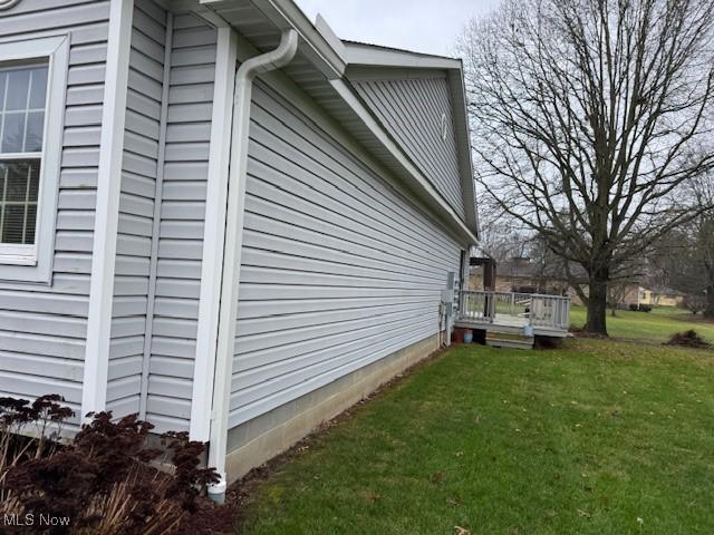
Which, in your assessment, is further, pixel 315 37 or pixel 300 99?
pixel 300 99

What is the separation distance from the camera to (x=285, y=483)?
3.71 metres

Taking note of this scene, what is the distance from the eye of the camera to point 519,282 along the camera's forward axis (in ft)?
135

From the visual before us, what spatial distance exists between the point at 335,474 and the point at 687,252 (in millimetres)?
21156

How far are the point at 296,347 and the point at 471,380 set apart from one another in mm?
4812

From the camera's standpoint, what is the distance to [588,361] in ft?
38.1

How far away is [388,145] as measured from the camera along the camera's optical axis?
242 inches

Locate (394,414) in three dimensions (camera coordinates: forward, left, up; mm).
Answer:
(5910, -448, -1759)

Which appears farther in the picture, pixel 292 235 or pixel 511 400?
pixel 511 400

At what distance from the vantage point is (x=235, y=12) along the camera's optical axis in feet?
9.86

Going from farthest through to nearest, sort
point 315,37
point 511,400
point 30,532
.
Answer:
point 511,400 > point 315,37 > point 30,532

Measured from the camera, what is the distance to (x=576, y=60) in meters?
18.1

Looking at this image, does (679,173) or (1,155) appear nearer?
(1,155)

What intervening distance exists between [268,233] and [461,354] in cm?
885

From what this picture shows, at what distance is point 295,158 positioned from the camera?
4.30 m

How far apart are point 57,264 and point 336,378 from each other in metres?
3.32

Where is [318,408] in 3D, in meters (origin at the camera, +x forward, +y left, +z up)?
(5.15, 0.40, -1.47)

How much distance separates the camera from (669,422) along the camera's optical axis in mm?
6336

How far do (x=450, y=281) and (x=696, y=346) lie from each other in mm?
9048

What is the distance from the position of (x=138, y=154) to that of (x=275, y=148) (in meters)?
1.12

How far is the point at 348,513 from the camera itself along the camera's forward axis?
3.31 m

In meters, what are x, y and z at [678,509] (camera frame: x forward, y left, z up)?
(3.71, -2.42, -1.83)

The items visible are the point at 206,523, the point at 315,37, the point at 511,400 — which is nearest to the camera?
the point at 206,523
